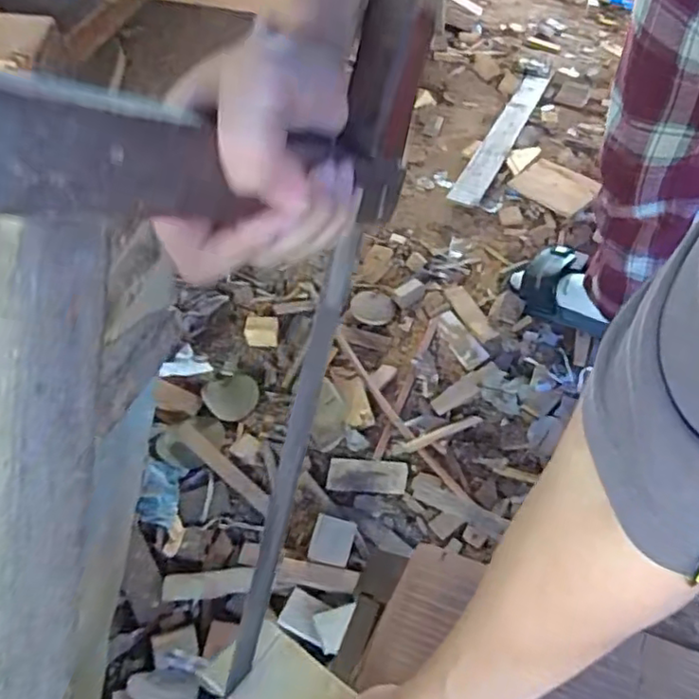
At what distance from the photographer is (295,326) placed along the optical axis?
4.048 ft

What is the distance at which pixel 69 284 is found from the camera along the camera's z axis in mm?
191

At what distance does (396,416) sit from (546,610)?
0.826 m

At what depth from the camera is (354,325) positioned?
120.6 centimetres

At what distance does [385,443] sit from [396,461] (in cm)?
3.6

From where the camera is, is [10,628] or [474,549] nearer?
[10,628]

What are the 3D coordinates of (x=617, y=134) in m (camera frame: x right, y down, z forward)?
(0.303, -0.241, 0.638)

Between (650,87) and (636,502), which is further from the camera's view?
(650,87)

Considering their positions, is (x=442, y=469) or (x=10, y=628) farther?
(x=442, y=469)

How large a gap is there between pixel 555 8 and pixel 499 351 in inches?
67.36

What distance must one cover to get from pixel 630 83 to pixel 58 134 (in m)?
0.586

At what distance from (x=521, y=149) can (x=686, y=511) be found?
1511 mm

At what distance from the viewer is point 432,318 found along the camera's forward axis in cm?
117.7

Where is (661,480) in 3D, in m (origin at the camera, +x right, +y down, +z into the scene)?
(0.094, 0.039, 0.171)

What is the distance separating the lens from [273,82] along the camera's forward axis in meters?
0.207

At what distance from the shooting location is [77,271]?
0.191 m

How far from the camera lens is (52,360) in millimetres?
197

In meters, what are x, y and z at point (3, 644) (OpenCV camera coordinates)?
(-0.107, 0.096, 0.231)

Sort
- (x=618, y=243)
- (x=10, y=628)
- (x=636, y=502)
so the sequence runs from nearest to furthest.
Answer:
1. (x=636, y=502)
2. (x=10, y=628)
3. (x=618, y=243)

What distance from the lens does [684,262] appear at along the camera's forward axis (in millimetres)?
163

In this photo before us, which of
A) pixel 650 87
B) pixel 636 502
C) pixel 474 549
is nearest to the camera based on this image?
pixel 636 502

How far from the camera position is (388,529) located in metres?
0.961

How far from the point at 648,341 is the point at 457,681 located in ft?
0.736
